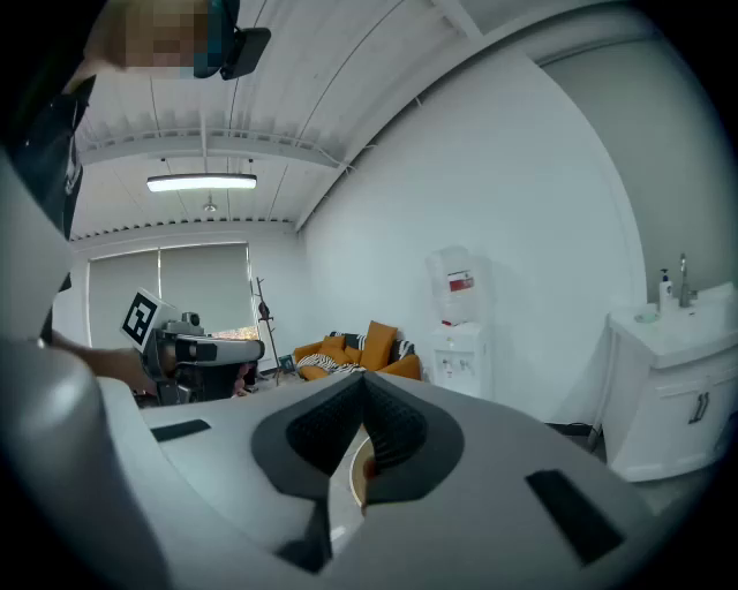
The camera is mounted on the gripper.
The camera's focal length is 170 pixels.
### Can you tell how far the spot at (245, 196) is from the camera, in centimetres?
Roughly 208.1 centimetres.

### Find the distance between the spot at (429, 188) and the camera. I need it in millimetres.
Its depth is about 1218 millimetres.

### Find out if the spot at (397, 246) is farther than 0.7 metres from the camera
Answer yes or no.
Yes.

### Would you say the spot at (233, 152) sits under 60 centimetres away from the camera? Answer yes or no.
No.

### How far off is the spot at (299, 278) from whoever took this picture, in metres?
It's about 3.225 metres away.

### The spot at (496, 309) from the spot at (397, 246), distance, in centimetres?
Around 96.8 centimetres, point to point.

